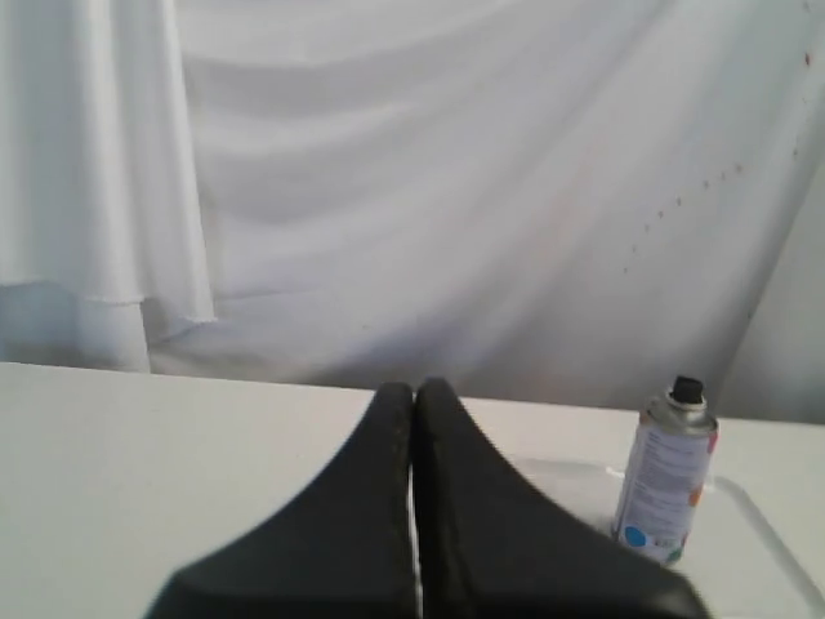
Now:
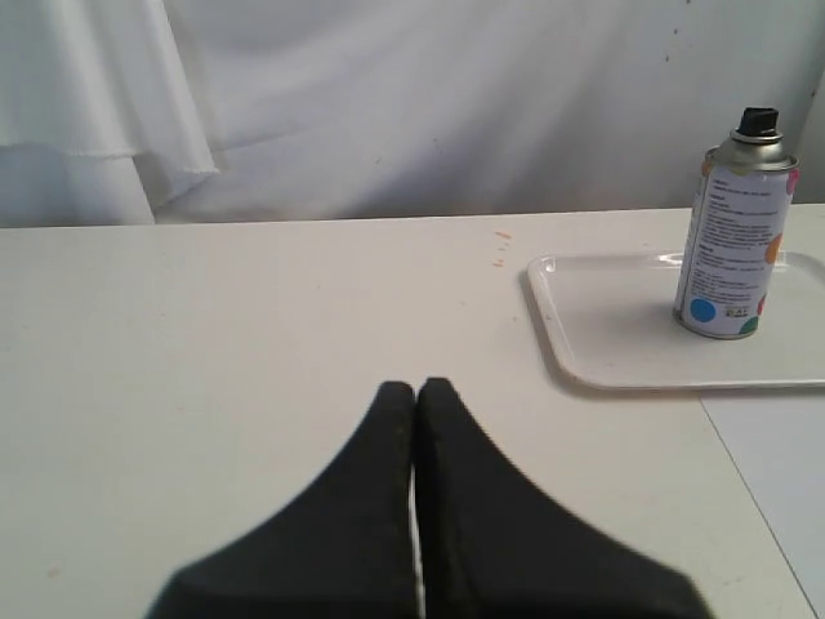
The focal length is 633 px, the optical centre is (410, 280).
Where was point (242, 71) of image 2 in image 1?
[254, 238]
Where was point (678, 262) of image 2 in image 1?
[620, 476]
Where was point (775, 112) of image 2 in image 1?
[701, 384]
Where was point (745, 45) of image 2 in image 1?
[692, 269]
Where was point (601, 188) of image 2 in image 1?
[561, 372]
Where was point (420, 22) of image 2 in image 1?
[416, 218]
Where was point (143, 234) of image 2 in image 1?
[141, 382]
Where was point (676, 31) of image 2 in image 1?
[633, 251]
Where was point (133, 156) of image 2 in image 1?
[141, 302]
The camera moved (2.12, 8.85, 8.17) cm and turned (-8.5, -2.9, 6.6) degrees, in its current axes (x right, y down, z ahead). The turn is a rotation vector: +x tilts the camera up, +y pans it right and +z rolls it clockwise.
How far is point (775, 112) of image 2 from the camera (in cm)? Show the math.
Same point in image 1: (701, 384)
Lens distortion: small
Corrected for the turn = (701, 384) rotated by (8.5, 2.9, -6.6) degrees = (743, 254)
Disparity in y = 254 − 112 = 142 px
Pixels from centre = 254 − 280 = -26 px
Depth = (focal length × move down − pixels from centre × move ahead) ÷ disparity = (633 × 8.85 − (-26) × 8.17) ÷ 142 = (5602.05 − (-212.42)) ÷ 142 = 5814.47 ÷ 142 = 40.9 cm
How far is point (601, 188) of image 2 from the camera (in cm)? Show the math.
Same point in image 1: (561, 372)
Lens distortion: small
Corrected for the turn = (561, 372) rotated by (8.5, 2.9, -6.6) degrees = (598, 258)
Disparity in y = 258 − 188 = 70 px
Pixels from centre = 258 − 280 = -22 px
Depth = (focal length × move down − pixels from centre × move ahead) ÷ disparity = (633 × 8.85 − (-22) × 8.17) ÷ 70 = (5602.05 − (-179.74)) ÷ 70 = 5781.79 ÷ 70 = 82.6 cm
